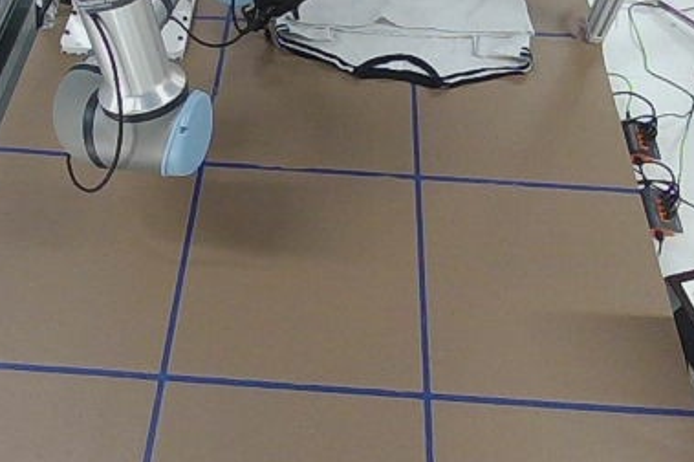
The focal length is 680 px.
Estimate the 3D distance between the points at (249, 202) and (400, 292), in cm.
30.6
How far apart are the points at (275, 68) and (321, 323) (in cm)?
57.1
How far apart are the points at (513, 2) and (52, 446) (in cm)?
124.8
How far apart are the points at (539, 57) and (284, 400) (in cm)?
88.8
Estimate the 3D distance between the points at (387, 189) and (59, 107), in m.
0.584
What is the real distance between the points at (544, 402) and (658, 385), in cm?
17.7
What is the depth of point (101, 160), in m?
0.918
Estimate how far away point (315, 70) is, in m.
1.394
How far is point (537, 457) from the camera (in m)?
0.956
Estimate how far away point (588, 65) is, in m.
1.404
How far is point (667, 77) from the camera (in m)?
1.526
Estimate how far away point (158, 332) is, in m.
1.062
